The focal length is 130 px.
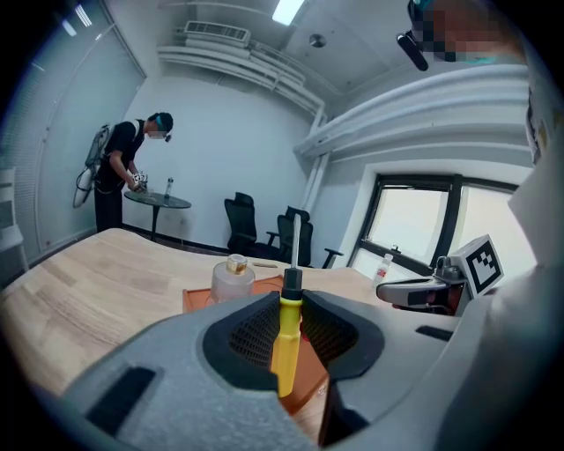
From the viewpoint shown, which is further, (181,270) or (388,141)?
(388,141)

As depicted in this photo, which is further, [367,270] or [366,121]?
[367,270]

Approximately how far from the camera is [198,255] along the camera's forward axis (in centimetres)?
44.6

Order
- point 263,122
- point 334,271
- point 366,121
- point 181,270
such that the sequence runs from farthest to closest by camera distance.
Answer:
point 263,122
point 366,121
point 334,271
point 181,270

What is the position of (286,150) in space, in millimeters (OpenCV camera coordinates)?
(23, -1229, 1976)

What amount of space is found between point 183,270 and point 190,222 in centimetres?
175.5

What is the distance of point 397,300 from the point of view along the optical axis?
0.143 meters

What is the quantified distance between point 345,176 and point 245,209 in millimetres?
1387

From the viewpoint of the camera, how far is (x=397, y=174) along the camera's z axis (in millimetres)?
1197

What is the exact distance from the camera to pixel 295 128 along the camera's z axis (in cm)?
193.3

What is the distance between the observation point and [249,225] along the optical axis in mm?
1726

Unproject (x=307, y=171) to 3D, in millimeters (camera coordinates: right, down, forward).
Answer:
(376, -953, 2192)

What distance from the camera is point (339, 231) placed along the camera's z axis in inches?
59.29

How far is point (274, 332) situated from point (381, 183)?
1810mm

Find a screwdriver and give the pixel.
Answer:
[287, 339]

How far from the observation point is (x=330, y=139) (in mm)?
1439

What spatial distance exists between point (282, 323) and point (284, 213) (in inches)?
84.18

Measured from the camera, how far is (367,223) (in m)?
1.444
